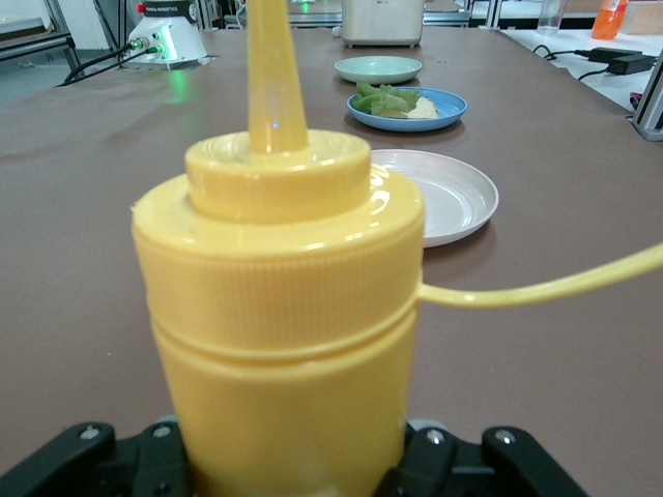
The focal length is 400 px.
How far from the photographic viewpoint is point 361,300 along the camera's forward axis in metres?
0.068

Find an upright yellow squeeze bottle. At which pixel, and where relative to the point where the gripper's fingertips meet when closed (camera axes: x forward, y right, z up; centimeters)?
[281,312], offset (-10.0, 0.2, 5.0)

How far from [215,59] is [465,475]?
1.262 meters

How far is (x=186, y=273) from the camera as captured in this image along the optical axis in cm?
6.4

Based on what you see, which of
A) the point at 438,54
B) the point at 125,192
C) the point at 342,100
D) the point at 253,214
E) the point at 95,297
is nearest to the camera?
the point at 253,214

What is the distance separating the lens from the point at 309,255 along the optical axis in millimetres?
61

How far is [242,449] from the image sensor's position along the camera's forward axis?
7.9 centimetres

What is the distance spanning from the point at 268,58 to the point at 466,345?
25.0cm

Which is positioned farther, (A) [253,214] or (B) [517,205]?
(B) [517,205]

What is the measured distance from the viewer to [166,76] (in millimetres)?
983

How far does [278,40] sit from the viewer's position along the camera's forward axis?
6.8cm

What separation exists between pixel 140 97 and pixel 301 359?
3.015ft

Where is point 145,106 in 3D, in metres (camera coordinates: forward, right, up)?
(0.774, -0.367, 0.280)

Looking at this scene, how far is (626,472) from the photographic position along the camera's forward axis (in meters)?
0.205

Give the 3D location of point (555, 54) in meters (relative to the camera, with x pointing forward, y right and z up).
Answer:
(1.128, 0.630, 0.557)

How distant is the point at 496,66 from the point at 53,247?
40.07 inches

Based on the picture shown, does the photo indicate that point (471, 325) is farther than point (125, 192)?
No

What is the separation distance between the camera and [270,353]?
0.218 feet
